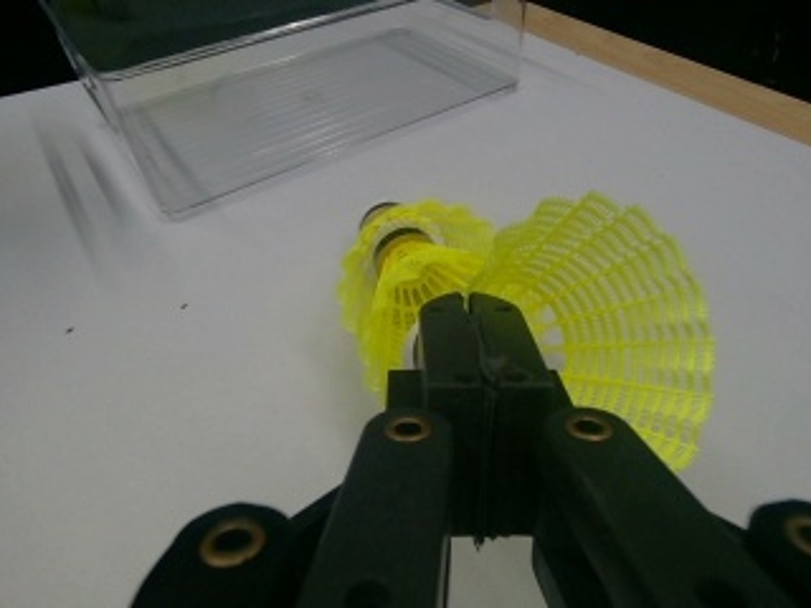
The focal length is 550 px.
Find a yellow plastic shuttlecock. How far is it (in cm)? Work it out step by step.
Pixel: (586, 267)
Edge pixels: (530, 218), (706, 411)
Apparent span = √((706 - 530)² + (411 - 218)²) = 261 px
Actual span ≈ 7.7 cm
Distance = focal length · actual span / apparent span = 550 · 7.7 / 261 = 16.2 cm
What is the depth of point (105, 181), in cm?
32.3
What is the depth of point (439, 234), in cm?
20.1
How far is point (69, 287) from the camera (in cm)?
25.6
